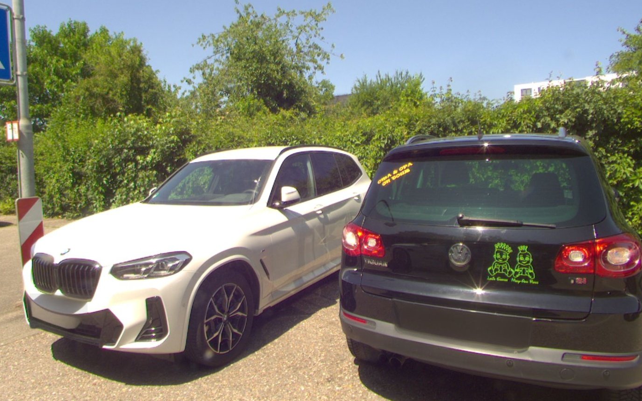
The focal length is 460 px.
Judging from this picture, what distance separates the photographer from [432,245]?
252 centimetres

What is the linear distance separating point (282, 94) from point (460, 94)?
30.6 feet

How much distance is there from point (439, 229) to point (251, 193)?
248cm

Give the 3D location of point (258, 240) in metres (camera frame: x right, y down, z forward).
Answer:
(-0.53, 0.33, 3.84)

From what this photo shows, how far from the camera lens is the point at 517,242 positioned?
2422mm

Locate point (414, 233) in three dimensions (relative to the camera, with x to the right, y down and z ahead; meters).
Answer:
(0.51, 0.18, 2.62)

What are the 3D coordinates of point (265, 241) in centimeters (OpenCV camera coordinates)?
(-49, 34, 392)

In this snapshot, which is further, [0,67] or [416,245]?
[0,67]

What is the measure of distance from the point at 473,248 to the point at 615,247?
2.11 feet

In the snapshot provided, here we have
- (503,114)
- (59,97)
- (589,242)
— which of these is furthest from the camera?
(59,97)

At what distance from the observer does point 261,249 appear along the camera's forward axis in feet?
12.7

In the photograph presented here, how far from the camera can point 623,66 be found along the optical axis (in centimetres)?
992

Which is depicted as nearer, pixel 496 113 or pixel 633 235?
pixel 633 235

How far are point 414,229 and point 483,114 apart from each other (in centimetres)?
565

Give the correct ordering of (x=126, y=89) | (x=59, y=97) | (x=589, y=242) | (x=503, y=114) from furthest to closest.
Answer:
(x=59, y=97)
(x=126, y=89)
(x=503, y=114)
(x=589, y=242)

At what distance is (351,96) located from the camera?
2896 centimetres

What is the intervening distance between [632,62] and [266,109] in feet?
29.2

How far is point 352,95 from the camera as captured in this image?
2903 cm

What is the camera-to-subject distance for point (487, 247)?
2435 mm

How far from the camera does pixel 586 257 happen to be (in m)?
2.38

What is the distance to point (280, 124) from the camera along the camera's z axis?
11.4m

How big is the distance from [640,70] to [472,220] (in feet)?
30.4

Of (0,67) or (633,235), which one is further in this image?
(0,67)
